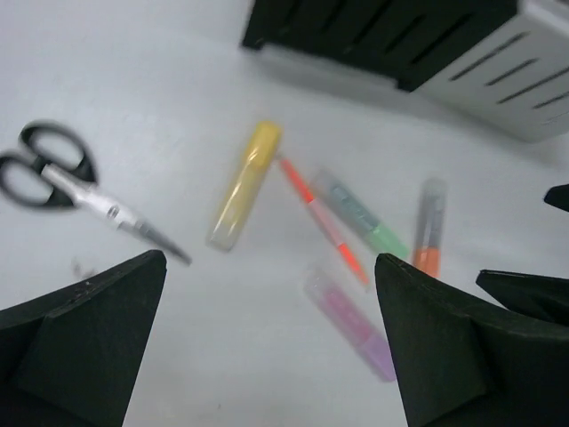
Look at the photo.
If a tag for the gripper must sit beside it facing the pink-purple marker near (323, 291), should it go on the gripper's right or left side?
right
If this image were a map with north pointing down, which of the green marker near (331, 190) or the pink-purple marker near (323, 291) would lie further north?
the pink-purple marker
